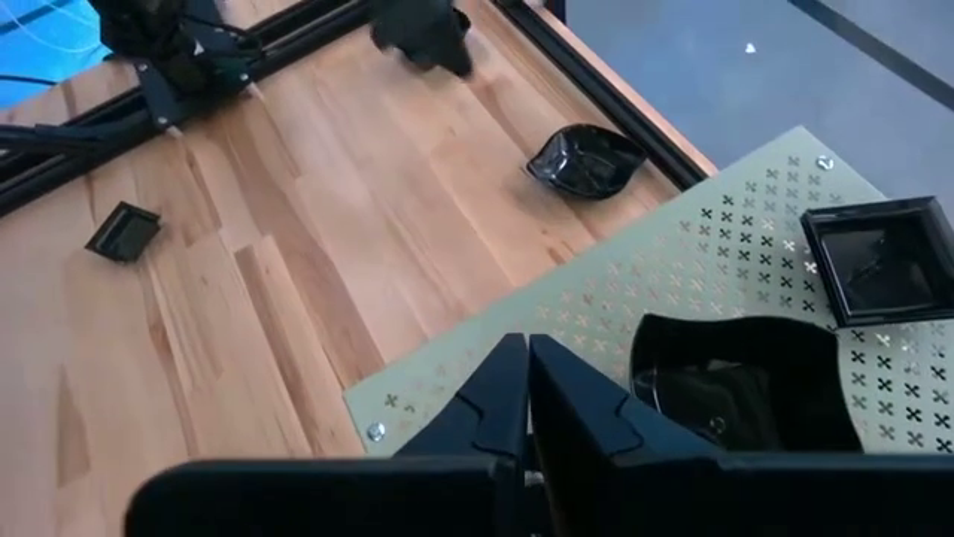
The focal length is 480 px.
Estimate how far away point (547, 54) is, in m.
0.550
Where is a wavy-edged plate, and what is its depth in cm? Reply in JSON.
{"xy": [744, 381], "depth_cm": 22.9}
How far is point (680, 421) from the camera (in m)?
0.211
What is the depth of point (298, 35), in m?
0.610
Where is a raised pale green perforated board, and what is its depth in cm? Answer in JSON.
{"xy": [596, 313], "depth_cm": 26.2}
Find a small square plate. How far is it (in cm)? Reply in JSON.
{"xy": [122, 230], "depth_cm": 51.4}
